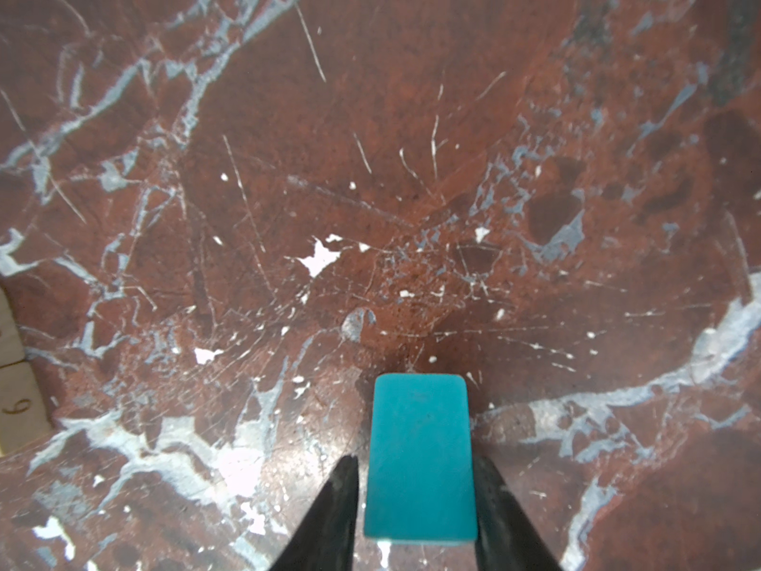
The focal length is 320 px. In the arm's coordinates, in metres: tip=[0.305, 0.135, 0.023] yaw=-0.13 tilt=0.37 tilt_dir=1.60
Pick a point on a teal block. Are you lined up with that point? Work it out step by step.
Teal block: at (419, 455)
Going straight down, the gripper lands at: (407, 471)
Error right in the image ~ 0.004 m
Error up in the image ~ 0.008 m
Image right, in the arm's axes = (cos(yaw), sin(yaw)) = (cos(-0.13), sin(-0.13)) = (0.992, -0.130)
Image up, in the arm's axes = (-sin(yaw), cos(yaw)) = (0.130, 0.992)
Move = error right * image right + error up * image up = 0.004 * (0.992, -0.130) + 0.008 * (0.130, 0.992) = (0.005, 0.007) m
Target = tip + move = (0.305, 0.135) + (0.005, 0.007) = (0.310, 0.142) m
Distance to move = sqrt(0.005**2 + 0.007**2) = 0.009 m
Lined up (within 0.02 m)? 0.009 < 0.02, so yes
